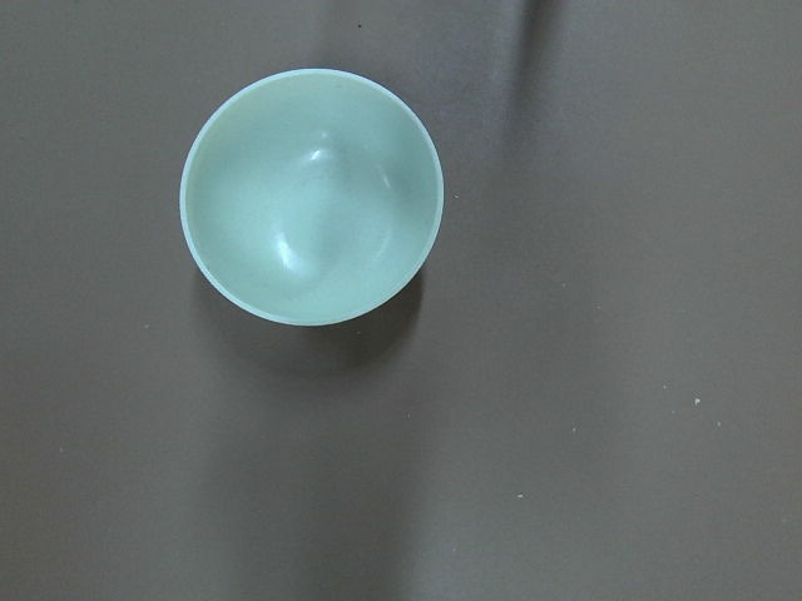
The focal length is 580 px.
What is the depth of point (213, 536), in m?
0.332
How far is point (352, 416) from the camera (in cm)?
33.8
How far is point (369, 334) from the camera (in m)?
0.344
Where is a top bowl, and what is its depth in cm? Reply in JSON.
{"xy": [313, 175], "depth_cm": 35.1}
